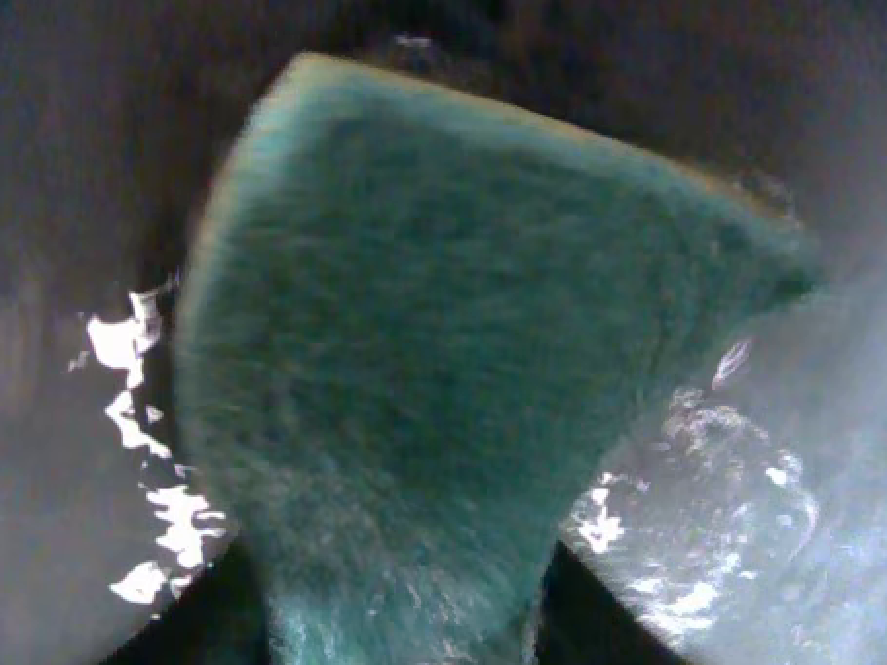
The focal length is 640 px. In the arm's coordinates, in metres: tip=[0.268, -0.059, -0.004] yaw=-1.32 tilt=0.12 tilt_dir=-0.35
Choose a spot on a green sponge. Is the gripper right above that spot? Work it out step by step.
Green sponge: pixel (433, 320)
Spot straight below the gripper: (393, 544)
Gap right in the image: about 0.004 m
Gap up in the image: about 0.038 m
Image right, in the arm's axes = (cos(yaw), sin(yaw)) = (cos(-1.32), sin(-1.32)) = (0.248, -0.969)
Image up, in the arm's axes = (-sin(yaw), cos(yaw)) = (0.969, 0.248)
Move = gap right * image right + gap up * image up = 0.004 * (0.248, -0.969) + 0.038 * (0.969, 0.248) = (0.038, 0.006) m
Target = tip + move = (0.268, -0.059) + (0.038, 0.006) = (0.306, -0.053) m
Distance to move = sqrt(0.038^2 + 0.006^2) = 0.038 m
Lined up (within 0.02 m)? 0.038 >= 0.02, so no
